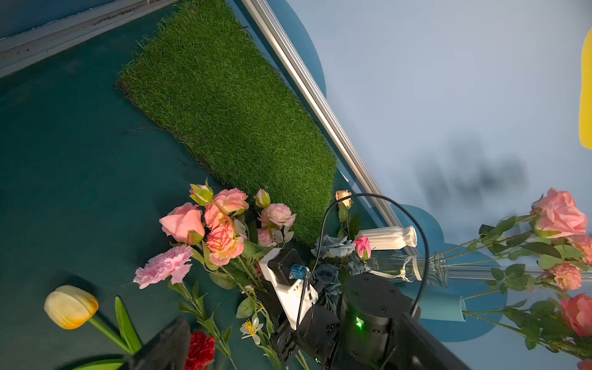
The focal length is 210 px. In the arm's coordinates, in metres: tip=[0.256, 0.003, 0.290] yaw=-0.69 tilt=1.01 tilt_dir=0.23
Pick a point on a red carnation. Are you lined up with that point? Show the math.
Red carnation: at (198, 355)
Where the gripper would land if lowered straight down: (163, 282)
Offset right in the picture ≈ -0.034 m, ignoring height (the point only appears right of the landing spot because of the viewpoint)
Offset up in the picture ≈ -0.011 m
Picture right, in the arm's axes = (cos(yaw), sin(yaw)) = (cos(-0.69), sin(-0.69)) = (0.771, -0.637)
Picture up, in the arm's axes = (-sin(yaw), cos(yaw)) = (0.637, 0.771)
Move = offset right × picture right + offset up × picture up = -0.034 × (0.771, -0.637) + (-0.011) × (0.637, 0.771) = (-0.033, 0.013) m
New position = tip + move = (0.256, 0.003) + (-0.033, 0.013) = (0.223, 0.016) m
Length of the move = √((-0.033)² + 0.013²) = 0.035 m
Lined up (within 0.02 m)? 0.035 ≥ 0.02, so no
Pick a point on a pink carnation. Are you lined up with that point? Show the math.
Pink carnation: at (165, 265)
Where the gripper would land if lowered straight down: (163, 282)
Offset right in the picture ≈ -0.002 m
Offset up in the picture ≈ 0.018 m
Picture right, in the arm's axes = (cos(yaw), sin(yaw)) = (cos(-0.69), sin(-0.69)) = (0.771, -0.637)
Picture up, in the arm's axes = (-sin(yaw), cos(yaw)) = (0.637, 0.771)
Move = offset right × picture right + offset up × picture up = -0.002 × (0.771, -0.637) + 0.018 × (0.637, 0.771) = (0.010, 0.015) m
New position = tip + move = (0.256, 0.003) + (0.010, 0.015) = (0.266, 0.018) m
Length of the move = √(0.010² + 0.015²) = 0.018 m
Lined up (within 0.02 m)? 0.018 < 0.02, so yes
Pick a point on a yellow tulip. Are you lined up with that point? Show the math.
Yellow tulip: at (71, 306)
Where the gripper would land if lowered straight down: (163, 282)
Offset right in the picture ≈ -0.076 m
Offset up in the picture ≈ -0.019 m
Picture right, in the arm's axes = (cos(yaw), sin(yaw)) = (cos(-0.69), sin(-0.69)) = (0.771, -0.637)
Picture up, in the arm's axes = (-sin(yaw), cos(yaw)) = (0.637, 0.771)
Move = offset right × picture right + offset up × picture up = -0.076 × (0.771, -0.637) + (-0.019) × (0.637, 0.771) = (-0.071, 0.034) m
New position = tip + move = (0.256, 0.003) + (-0.071, 0.034) = (0.185, 0.037) m
Length of the move = √((-0.071)² + 0.034²) = 0.079 m
Lined up (within 0.02 m)? 0.079 ≥ 0.02, so no
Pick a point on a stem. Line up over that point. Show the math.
Stem: at (109, 334)
Where the gripper would land if lowered straight down: (163, 282)
Offset right in the picture ≈ -0.037 m
Offset up in the picture ≈ -0.057 m
Picture right, in the arm's axes = (cos(yaw), sin(yaw)) = (cos(-0.69), sin(-0.69)) = (0.771, -0.637)
Picture up, in the arm's axes = (-sin(yaw), cos(yaw)) = (0.637, 0.771)
Move = offset right × picture right + offset up × picture up = -0.037 × (0.771, -0.637) + (-0.057) × (0.637, 0.771) = (-0.065, -0.020) m
New position = tip + move = (0.256, 0.003) + (-0.065, -0.020) = (0.191, -0.017) m
Length of the move = √((-0.065)² + (-0.020)²) = 0.068 m
Already lined up (within 0.02 m)? 0.068 ≥ 0.02, so no
